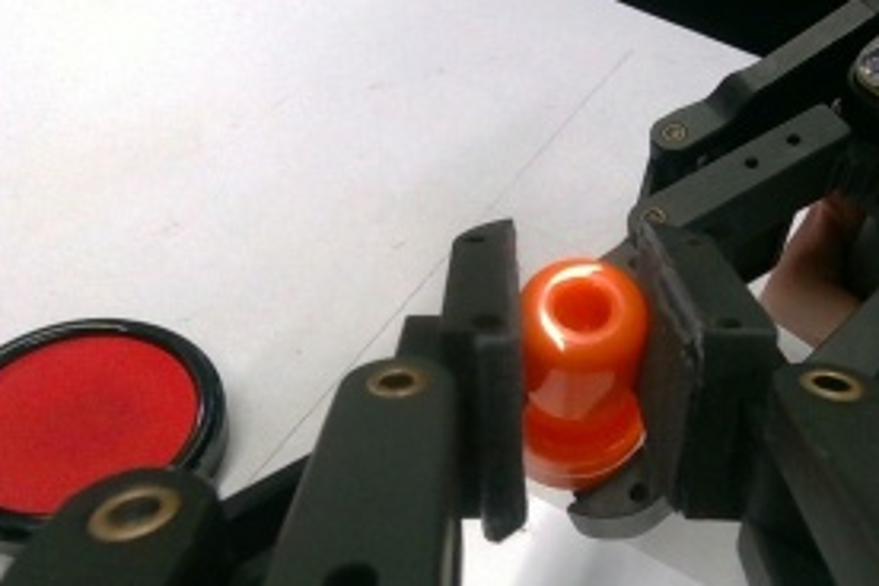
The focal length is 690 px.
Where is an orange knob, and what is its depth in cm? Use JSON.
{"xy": [581, 297], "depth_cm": 9.9}
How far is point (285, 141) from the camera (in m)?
0.288
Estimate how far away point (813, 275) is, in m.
0.187
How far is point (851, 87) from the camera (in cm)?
13.8
